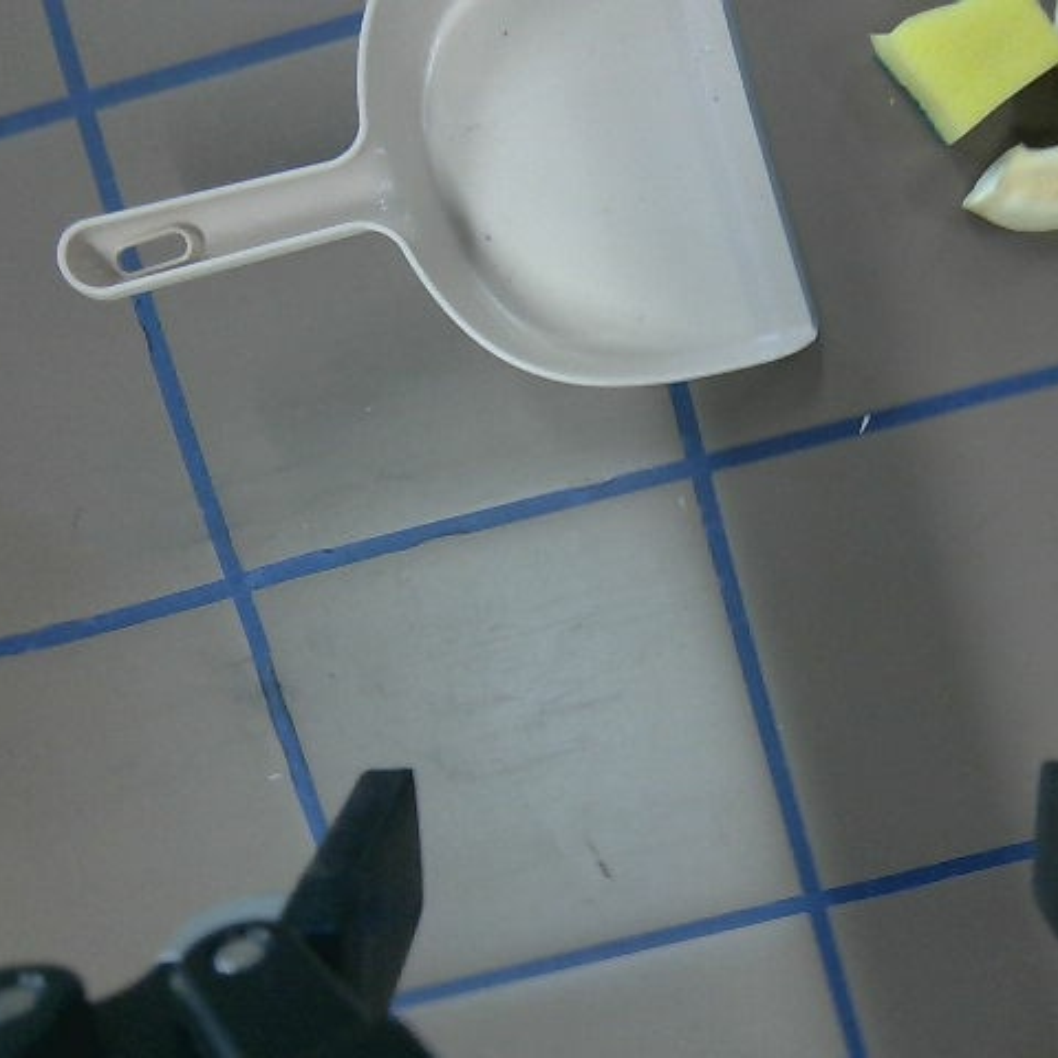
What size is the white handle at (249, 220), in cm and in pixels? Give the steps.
Physical size ≈ 13.0 cm
Edges: (60, 269), (388, 185)
Size in pixels = √((388 - 60)² + (269 - 185)²) = 339 px
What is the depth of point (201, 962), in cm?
9.4
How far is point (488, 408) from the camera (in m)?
0.501
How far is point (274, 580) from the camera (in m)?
0.515
